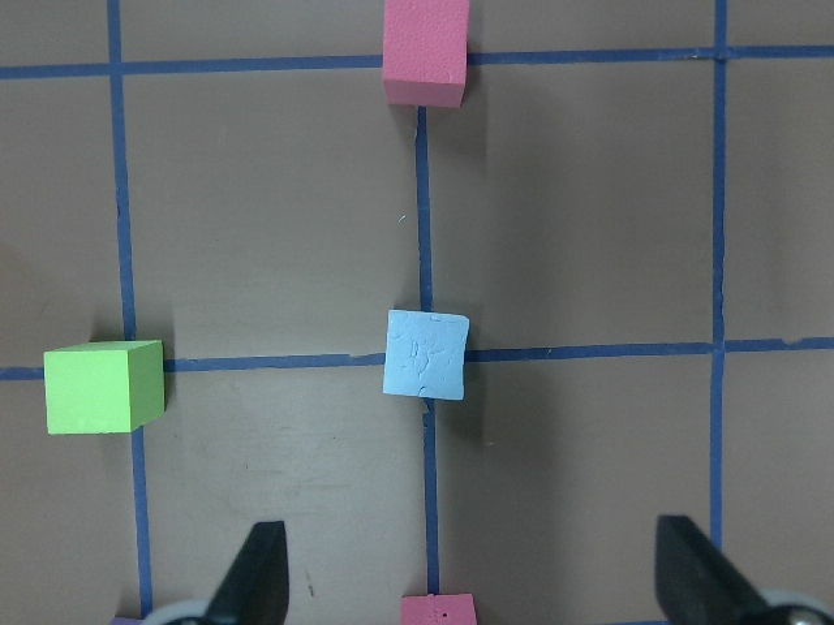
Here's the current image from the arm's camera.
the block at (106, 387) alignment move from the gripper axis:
left: 10 inches, down: 1 inch
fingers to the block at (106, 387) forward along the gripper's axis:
11 inches
